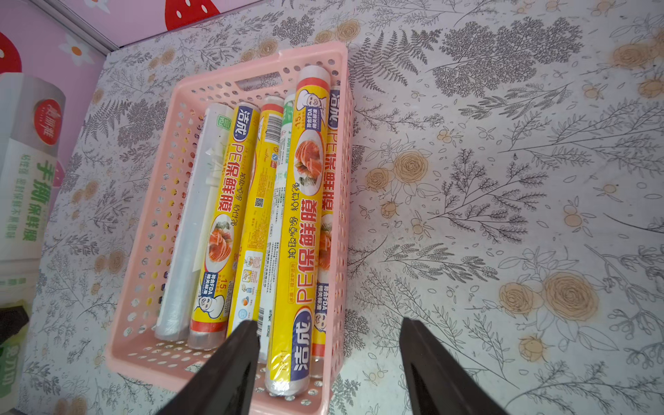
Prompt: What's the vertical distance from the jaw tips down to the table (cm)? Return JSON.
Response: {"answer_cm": 17.6}

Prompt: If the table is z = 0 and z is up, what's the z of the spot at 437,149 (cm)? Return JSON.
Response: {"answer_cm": 0.0}

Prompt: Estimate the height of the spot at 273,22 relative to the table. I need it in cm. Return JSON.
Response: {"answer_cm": 0.0}

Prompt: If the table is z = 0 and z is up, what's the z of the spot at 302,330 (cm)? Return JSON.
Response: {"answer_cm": 6.1}

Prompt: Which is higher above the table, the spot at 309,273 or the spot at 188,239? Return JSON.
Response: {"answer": "spot at 309,273"}

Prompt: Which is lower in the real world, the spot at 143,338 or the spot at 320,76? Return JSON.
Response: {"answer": "spot at 143,338"}

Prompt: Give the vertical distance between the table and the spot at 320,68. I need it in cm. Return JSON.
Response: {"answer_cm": 7.3}

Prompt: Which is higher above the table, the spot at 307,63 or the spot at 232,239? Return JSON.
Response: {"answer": "spot at 307,63"}

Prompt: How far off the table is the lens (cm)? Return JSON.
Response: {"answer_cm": 27.7}

